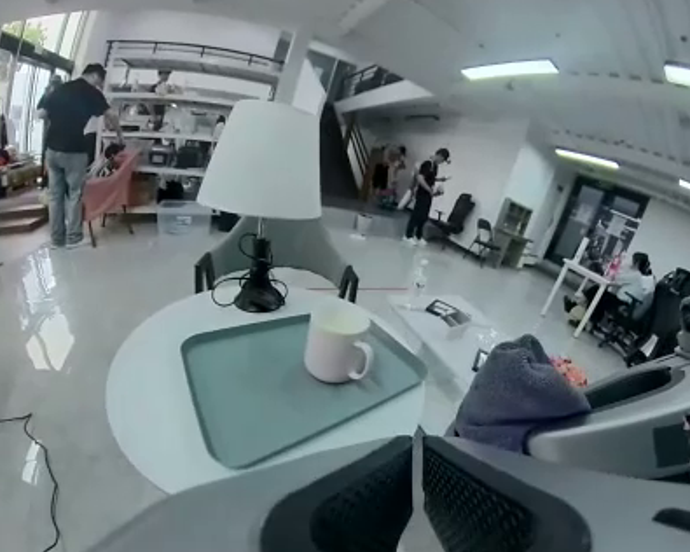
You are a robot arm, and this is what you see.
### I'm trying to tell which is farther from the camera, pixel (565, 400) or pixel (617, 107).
Pixel (617, 107).

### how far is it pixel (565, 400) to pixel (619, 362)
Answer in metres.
3.44 meters.

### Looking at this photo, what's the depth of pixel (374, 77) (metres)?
4.85 meters.

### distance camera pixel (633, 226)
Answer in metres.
3.33 meters.

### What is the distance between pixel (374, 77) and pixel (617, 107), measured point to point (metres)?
4.39 meters.

